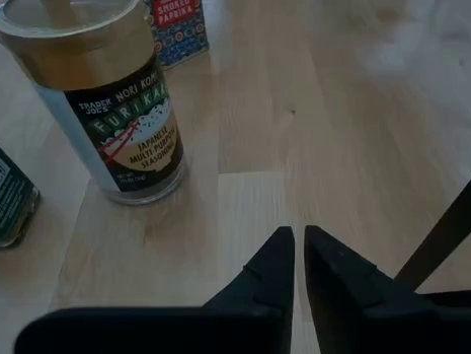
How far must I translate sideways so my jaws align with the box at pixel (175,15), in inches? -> Left: 3.5 inches.
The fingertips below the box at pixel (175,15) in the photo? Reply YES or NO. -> YES.
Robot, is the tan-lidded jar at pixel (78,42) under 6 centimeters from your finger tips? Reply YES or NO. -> NO.
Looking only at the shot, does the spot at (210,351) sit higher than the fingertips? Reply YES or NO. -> NO.
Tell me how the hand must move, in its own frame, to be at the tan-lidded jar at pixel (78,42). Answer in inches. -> Left: 3.4 inches, up: 2.5 inches, forward: 1.8 inches.
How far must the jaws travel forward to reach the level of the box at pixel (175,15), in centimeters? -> 21.9 centimeters.
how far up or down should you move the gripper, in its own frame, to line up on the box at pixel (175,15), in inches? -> Up: 3.6 inches.
